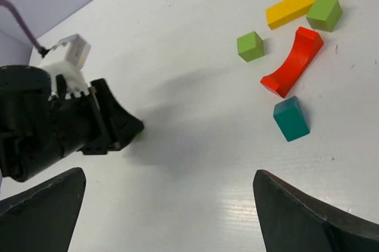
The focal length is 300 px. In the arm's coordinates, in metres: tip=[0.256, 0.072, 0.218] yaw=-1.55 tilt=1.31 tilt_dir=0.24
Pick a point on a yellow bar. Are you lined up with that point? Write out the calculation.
Yellow bar: pixel (298, 3)
Spot straight below the gripper: (304, 212)
Error right in the image ≈ 0.033 m (measured parallel to the ground, though from here the point appears left of the landing spot)
Error up in the image ≈ 0.238 m
Image right, in the arm's axes = (cos(yaw), sin(yaw)) = (cos(-1.55), sin(-1.55)) = (0.021, -1.000)
Image up, in the arm's axes = (-sin(yaw), cos(yaw)) = (1.000, 0.021)
Move = error right * image right + error up * image up = 0.033 * (0.021, -1.000) + 0.238 * (1.000, 0.021) = (0.239, -0.028) m
New position = tip + move = (0.256, 0.072) + (0.239, -0.028) = (0.495, 0.044) m
Length of the move = sqrt(0.239^2 + (-0.028)^2) = 0.241 m
Lined up (within 0.02 m)? 0.241 >= 0.02, so no
